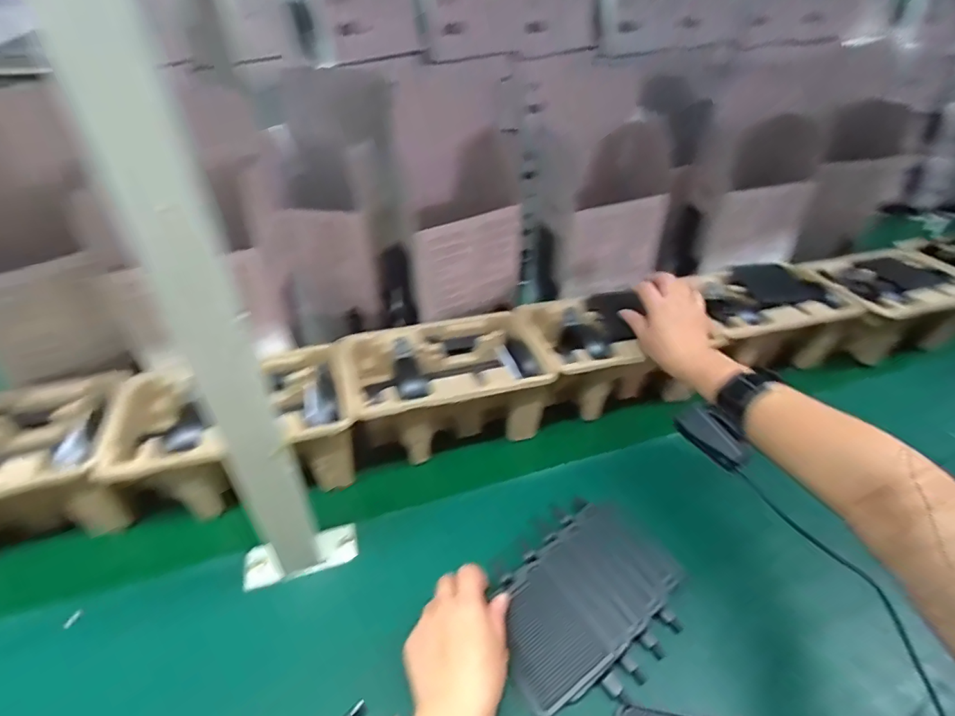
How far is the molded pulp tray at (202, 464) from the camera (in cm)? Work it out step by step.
Edges: (96, 457), (353, 419)
Real size ≈ 28.7 cm
Size in the image = √((353 − 96)² + (457 − 419)²) = 260 px
Focal length ≈ 490 px
Depth = focal length × real size ÷ size in the image = 490 × 28.7 ÷ 260 = 54.1 cm
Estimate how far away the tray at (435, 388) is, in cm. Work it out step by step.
Edges: (348, 406), (557, 371)
Real size ≈ 26.1 cm
Size in the image = √((557 − 348)² + (406 − 371)²) = 212 px
Depth = focal length × real size ÷ size in the image = 490 × 26.1 ÷ 212 = 60.3 cm
